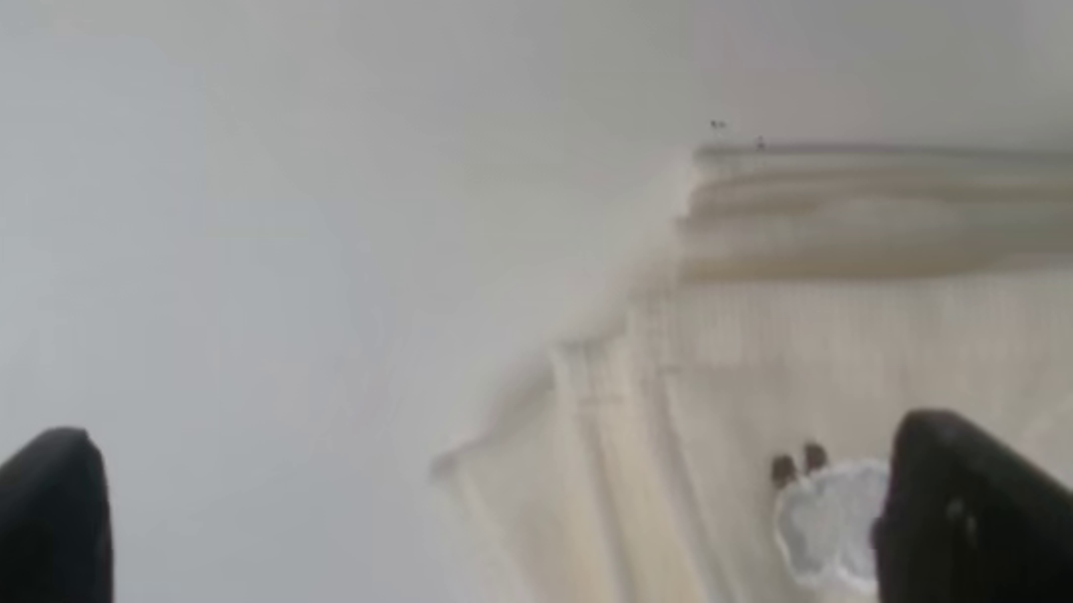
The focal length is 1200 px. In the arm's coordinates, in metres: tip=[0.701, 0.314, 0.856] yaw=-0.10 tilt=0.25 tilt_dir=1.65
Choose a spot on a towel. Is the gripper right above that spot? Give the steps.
Towel: pixel (795, 347)
Going straight down, the gripper lands at: (488, 255)
Offset right in the image ~ 0.055 m
Offset up in the image ~ -0.016 m
Image right, in the arm's axes = (cos(yaw), sin(yaw)) = (cos(-0.10), sin(-0.10)) = (0.995, -0.100)
Image up, in the arm's axes = (-sin(yaw), cos(yaw)) = (0.100, 0.995)
Move = offset right * image right + offset up * image up = 0.055 * (0.995, -0.100) + (-0.016) * (0.100, 0.995) = (0.053, -0.021) m
New position = tip + move = (0.701, 0.314) + (0.053, -0.021) = (0.754, 0.293) m
Distance to move = sqrt(0.053**2 + (-0.021)**2) = 0.057 m
Lined up (within 0.02 m)? 0.057 >= 0.02, so no
